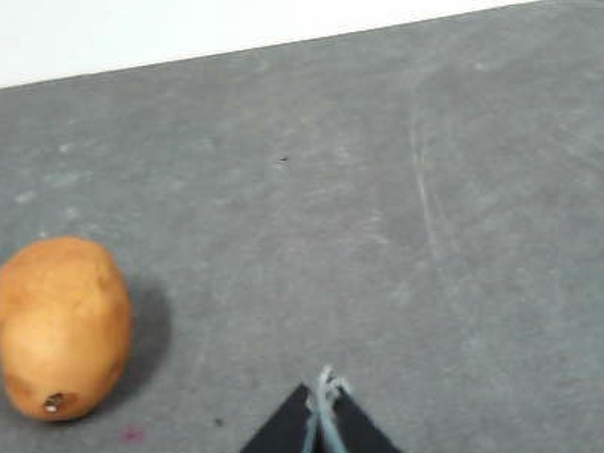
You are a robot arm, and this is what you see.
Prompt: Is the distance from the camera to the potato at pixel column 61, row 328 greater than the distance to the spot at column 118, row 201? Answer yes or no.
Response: No

